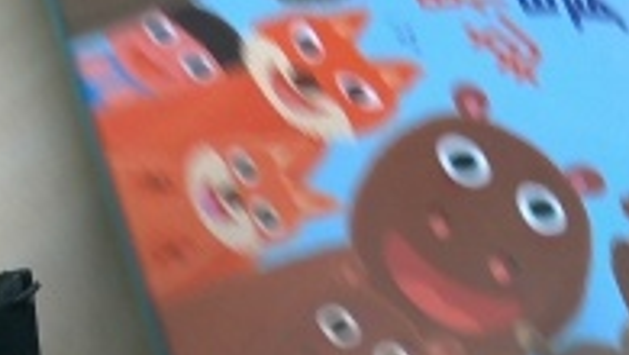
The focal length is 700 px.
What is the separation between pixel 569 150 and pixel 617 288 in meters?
0.029

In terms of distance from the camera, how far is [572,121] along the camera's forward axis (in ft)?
0.466

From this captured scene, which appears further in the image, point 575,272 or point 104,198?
point 104,198

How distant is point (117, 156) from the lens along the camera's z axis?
110 millimetres

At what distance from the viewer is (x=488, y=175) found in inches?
5.04

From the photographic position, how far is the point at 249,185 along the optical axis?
0.113 m

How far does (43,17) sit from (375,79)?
84 millimetres

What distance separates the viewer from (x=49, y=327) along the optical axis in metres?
0.127

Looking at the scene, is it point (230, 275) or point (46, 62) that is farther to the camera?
point (46, 62)

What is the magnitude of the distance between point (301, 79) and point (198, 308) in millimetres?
49

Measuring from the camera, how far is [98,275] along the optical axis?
13.5 centimetres

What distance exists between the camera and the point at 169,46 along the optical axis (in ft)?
0.411

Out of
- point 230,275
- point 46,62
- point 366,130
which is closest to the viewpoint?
point 230,275

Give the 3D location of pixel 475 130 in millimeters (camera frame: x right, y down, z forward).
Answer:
(30, -8, 133)

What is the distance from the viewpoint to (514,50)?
0.491 feet

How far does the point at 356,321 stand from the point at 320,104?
4.1 centimetres

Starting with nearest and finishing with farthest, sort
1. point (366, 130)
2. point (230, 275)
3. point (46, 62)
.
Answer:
1. point (230, 275)
2. point (366, 130)
3. point (46, 62)

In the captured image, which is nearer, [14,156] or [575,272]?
[575,272]

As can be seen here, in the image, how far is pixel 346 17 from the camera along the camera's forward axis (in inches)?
5.57

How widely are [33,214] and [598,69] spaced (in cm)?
12.1

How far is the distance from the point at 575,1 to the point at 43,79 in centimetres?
12.1

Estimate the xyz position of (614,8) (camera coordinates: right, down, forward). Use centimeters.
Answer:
(6.9, -3.8, 16.8)

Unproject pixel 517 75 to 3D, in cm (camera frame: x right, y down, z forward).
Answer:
(4.1, -2.0, 14.5)
